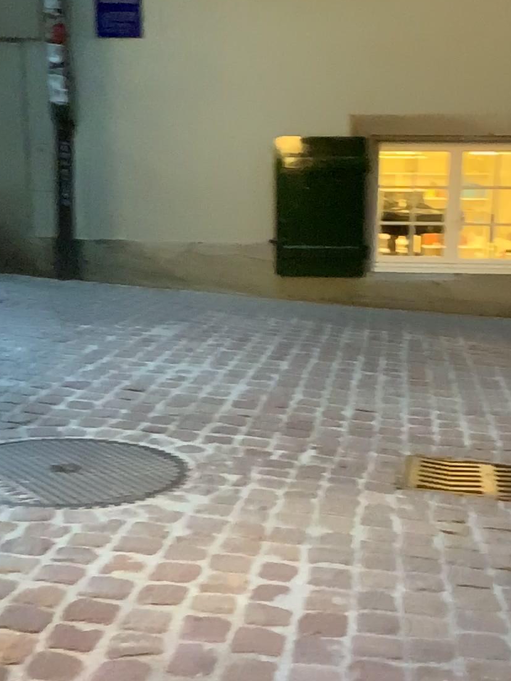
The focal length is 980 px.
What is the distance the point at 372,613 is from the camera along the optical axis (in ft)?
6.41

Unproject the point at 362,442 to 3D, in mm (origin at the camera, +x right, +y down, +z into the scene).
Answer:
(359, 342, 3251)

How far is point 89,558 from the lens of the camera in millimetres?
2163

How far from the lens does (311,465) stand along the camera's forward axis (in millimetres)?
2957

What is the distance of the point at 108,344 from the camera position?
178 inches

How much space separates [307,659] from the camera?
176cm

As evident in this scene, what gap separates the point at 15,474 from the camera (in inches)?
107

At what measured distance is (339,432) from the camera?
3339 millimetres

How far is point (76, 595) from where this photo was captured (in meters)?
1.98

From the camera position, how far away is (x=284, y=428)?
335 cm
